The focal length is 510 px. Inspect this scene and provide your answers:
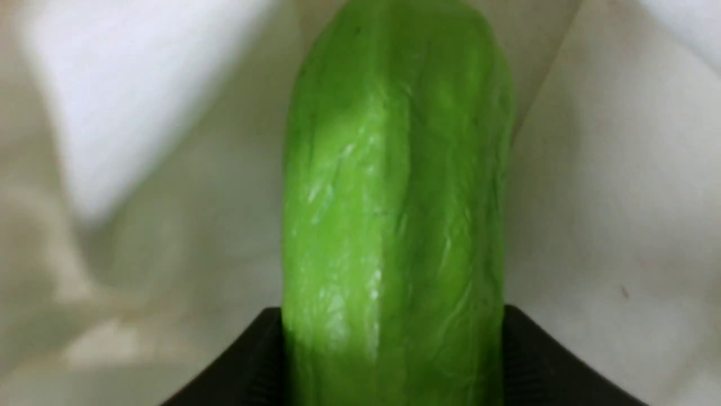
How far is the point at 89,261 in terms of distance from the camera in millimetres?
163

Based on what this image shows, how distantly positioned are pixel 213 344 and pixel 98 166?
2.67 inches

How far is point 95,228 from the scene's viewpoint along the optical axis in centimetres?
16.2

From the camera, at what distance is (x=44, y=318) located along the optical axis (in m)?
0.16

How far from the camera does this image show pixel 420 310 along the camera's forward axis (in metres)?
0.08

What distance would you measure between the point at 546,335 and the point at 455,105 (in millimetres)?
45

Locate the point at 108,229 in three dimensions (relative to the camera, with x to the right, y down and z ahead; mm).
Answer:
(-79, 7, 162)

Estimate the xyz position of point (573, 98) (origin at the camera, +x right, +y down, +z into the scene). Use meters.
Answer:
(0.061, -0.031, 0.147)

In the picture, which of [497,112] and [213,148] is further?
[213,148]

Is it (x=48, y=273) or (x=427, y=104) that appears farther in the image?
(x=48, y=273)

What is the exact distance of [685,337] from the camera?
140 millimetres

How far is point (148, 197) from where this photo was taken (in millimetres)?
161

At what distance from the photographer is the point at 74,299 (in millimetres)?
163

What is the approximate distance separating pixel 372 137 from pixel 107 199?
11.5 cm

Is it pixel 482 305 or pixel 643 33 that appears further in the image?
pixel 643 33

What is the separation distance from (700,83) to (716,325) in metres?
0.07

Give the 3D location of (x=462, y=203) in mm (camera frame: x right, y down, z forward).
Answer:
(17, -1, 83)

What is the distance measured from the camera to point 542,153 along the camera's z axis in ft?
0.48

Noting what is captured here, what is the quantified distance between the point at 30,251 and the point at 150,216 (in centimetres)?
4.0

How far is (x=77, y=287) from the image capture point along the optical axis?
0.535 ft

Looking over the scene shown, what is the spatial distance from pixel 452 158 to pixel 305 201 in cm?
2.6
